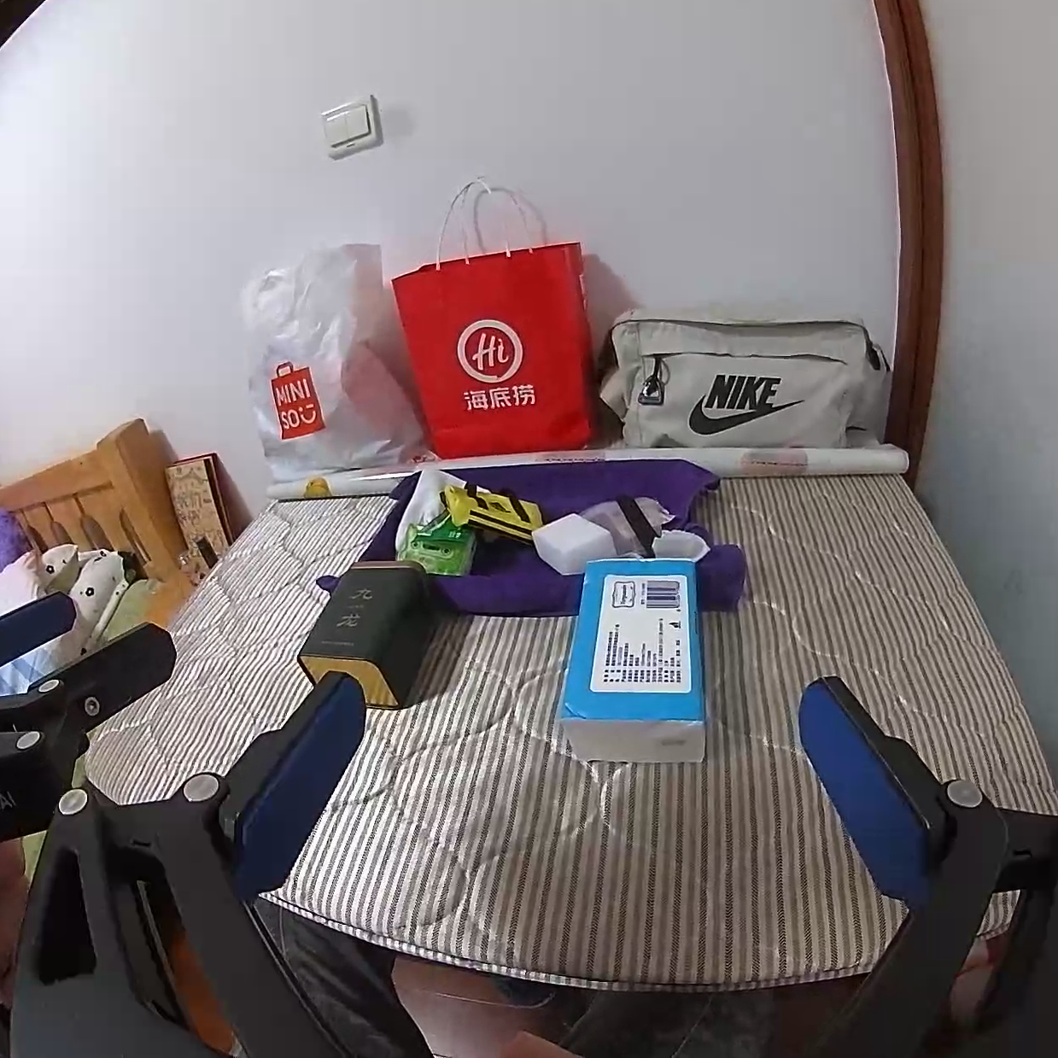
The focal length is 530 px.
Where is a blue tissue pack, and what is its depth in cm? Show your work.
Pixel: (636, 686)
Edge pixels: (570, 660), (700, 660)
Span in pixels = 700 - 570 = 130 px
Real span ≈ 8.7 cm
Depth = focal length × real span / span in pixels = 530 × 8.7 / 130 = 35.5 cm
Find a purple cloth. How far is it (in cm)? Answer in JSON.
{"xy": [508, 581], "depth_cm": 45.7}
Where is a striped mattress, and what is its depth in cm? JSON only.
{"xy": [465, 839], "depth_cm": 30.1}
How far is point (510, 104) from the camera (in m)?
0.539
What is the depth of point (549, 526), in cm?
52.2
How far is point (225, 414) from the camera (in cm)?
83.3
